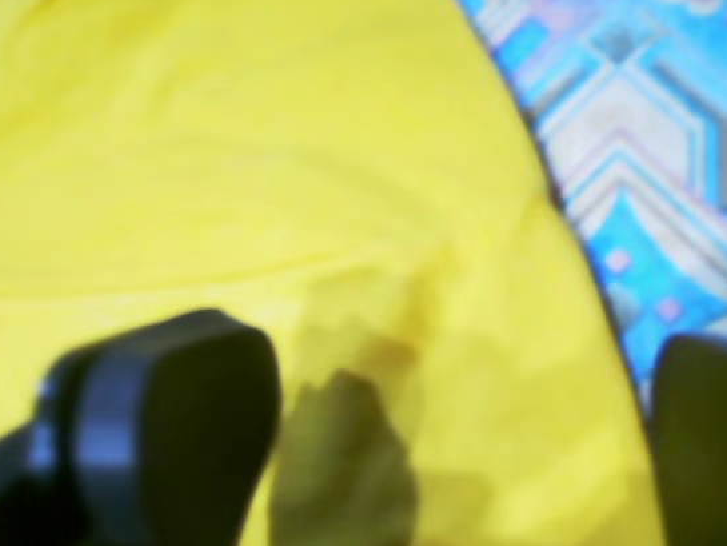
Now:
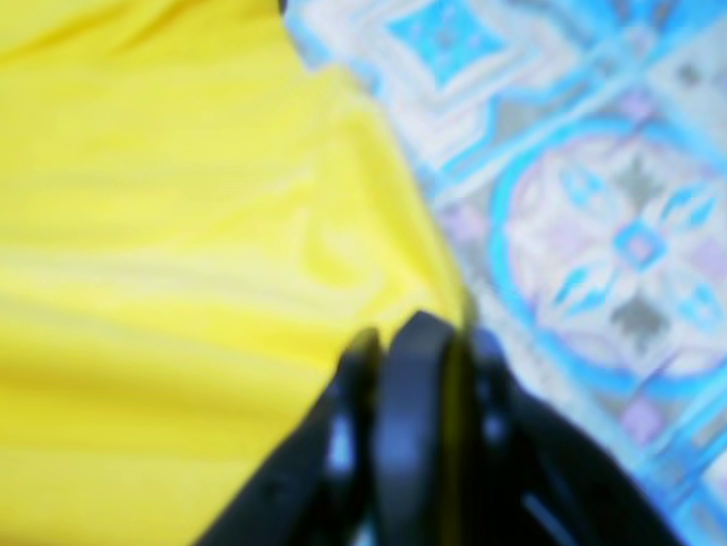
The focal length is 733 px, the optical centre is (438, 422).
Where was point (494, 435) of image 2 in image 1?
on the gripper
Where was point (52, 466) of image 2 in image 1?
out of view
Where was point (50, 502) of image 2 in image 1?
out of view
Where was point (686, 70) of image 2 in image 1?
out of view
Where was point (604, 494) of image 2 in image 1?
on the gripper
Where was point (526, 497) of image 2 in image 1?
on the gripper
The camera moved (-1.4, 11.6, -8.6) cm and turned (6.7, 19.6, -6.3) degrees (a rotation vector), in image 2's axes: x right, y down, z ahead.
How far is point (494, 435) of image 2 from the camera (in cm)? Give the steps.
In image 1: it moves with the camera, so can't triangulate
Depth ~ 9.5 cm
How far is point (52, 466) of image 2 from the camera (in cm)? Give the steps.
In image 1: out of view, so can't triangulate
Depth ~ 14.8 cm
